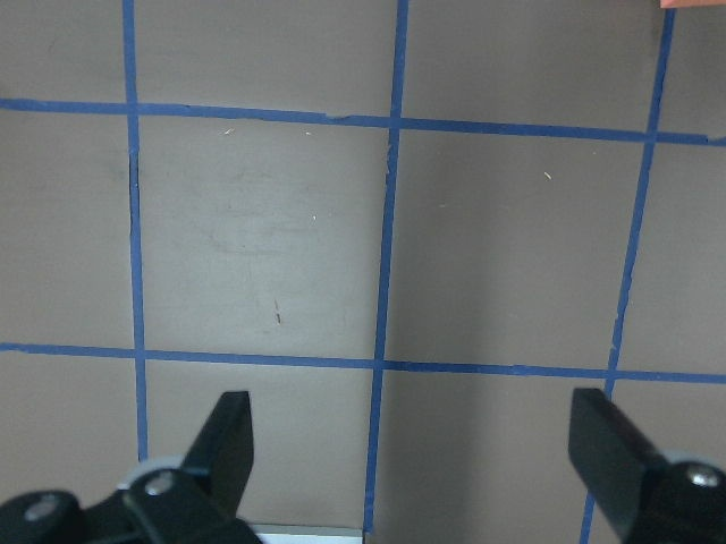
How far from the camera would you say the spot at (208, 509) is?
(A) 2 inches
(B) 7 inches
(C) 3 inches
(D) 1 inch
Answer:
C
how far away is the spot at (653, 509) from the camera in this shot
(A) 4 inches
(B) 7 inches
Answer:
A
Now find how far the spot at (369, 363) is from the spot at (567, 43).
(A) 20 inches
(B) 14 inches
Answer:
B
As seen in the photo, which lies farther from the camera: the spot at (567, 43) or the spot at (472, 492)?
(A) the spot at (567, 43)
(B) the spot at (472, 492)
Answer:
B
Using depth, how far is the spot at (254, 184) from the spot at (472, 492)?
(A) 16 inches
(B) 4 inches
(C) 8 inches
Answer:
A
For the log: distance between the spot at (380, 339) and the spot at (208, 509)?
(A) 26 inches
(B) 18 inches
Answer:
B
Say the depth of the spot at (369, 363).
(A) 39 inches
(B) 21 inches
Answer:
B
What's the depth of the spot at (380, 339) in this frame?
(A) 21 inches
(B) 91 inches
(C) 44 inches
Answer:
A
